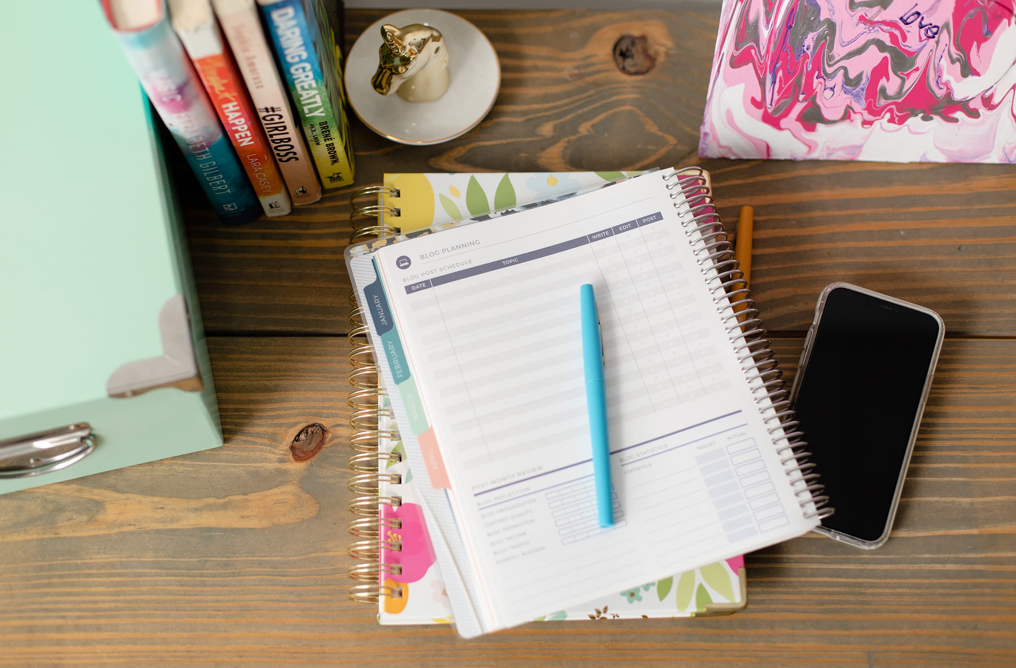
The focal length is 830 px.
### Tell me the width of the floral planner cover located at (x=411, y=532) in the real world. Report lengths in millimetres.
213

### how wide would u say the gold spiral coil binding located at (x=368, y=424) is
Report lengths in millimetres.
26

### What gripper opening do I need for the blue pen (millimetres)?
10

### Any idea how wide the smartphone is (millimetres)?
79

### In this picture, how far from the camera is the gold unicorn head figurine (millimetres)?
492

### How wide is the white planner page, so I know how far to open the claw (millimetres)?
179

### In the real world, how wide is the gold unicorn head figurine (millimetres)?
46

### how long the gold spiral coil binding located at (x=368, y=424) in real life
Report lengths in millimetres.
246

